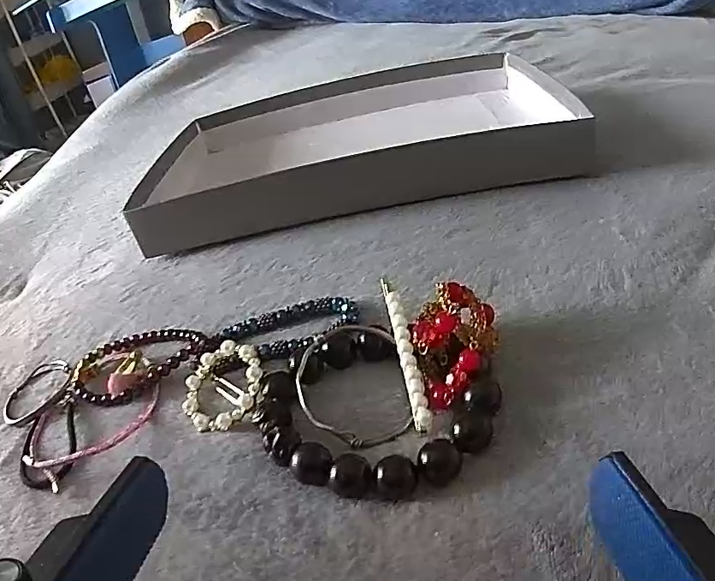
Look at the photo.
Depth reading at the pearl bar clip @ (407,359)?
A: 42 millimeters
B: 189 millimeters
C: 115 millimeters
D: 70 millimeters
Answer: B
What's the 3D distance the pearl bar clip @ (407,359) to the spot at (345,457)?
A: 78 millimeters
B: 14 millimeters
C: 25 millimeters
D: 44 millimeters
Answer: D
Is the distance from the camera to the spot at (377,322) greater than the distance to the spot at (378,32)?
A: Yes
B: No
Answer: B
